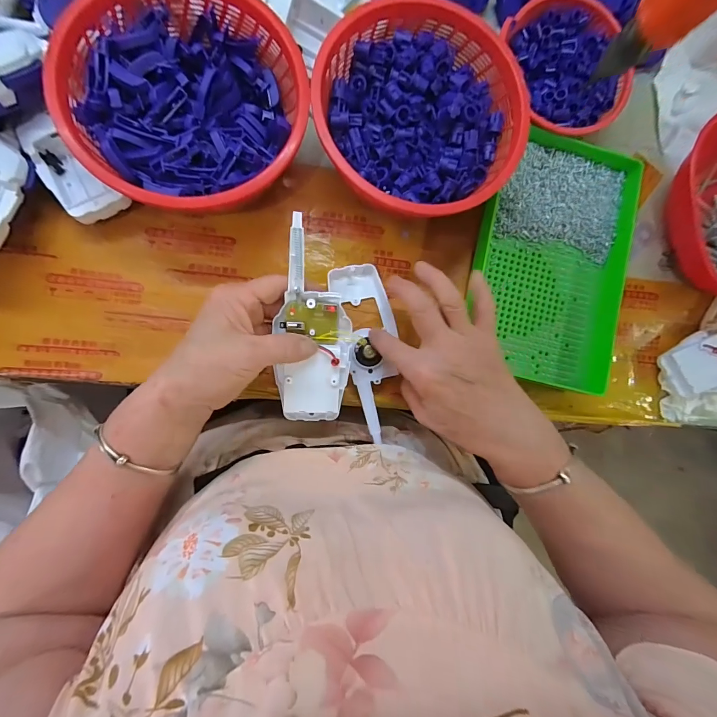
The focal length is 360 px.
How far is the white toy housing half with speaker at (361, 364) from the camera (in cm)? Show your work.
Opposite edges: (334, 268), (381, 444)
Physical size: about 17.3 cm
Size in pixels = sqrt((381 - 334)^2 + (444 - 268)^2) = 182 px
Distance from the camera = focal length * physical size / size in pixels = 360 * 17.3 / 182 = 34.2 cm
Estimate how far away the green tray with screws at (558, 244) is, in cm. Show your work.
Opposite edges: (571, 139), (531, 381)
Physical size: about 24.5 cm
Size in pixels = sqrt((571 - 531)^2 + (381 - 139)^2) = 245 px
Distance from the camera = focal length * physical size / size in pixels = 360 * 24.5 / 245 = 36.0 cm
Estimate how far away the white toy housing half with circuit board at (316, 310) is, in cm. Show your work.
Opposite edges: (300, 212), (299, 421)
Physical size: about 17.0 cm
Size in pixels = sqrt((300 - 299)^2 + (421 - 212)^2) = 209 px
Distance from the camera = focal length * physical size / size in pixels = 360 * 17.0 / 209 = 29.3 cm
